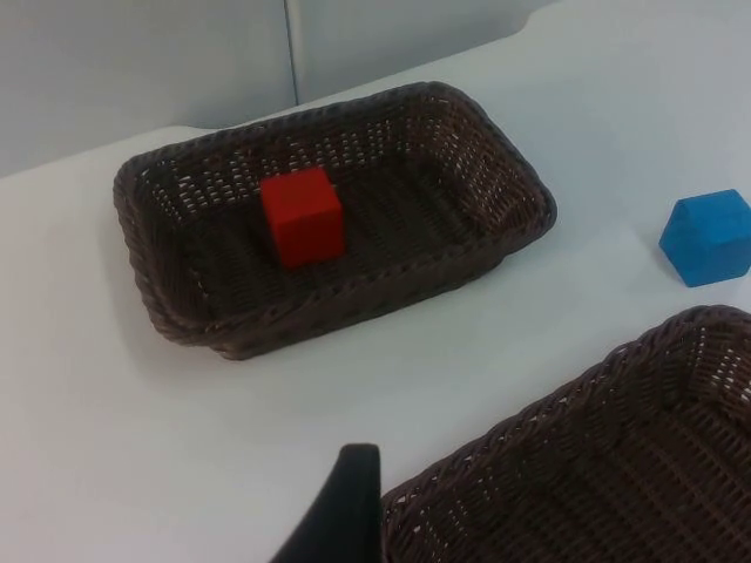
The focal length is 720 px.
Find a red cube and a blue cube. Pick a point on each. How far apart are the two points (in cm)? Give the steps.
Red cube: at (303, 217), depth ≈ 50.7 cm
Blue cube: at (706, 236), depth ≈ 52.5 cm
Difference in the image plane ≈ 29.1 cm
Depth difference = 52.5 - 50.7 = 1.8 cm
Total distance = √(difference in the image plane² + depth difference²) = √(29.1² + 1.8²) = 29.2 cm
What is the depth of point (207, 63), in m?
0.654
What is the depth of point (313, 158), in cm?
59.1
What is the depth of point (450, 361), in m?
0.512
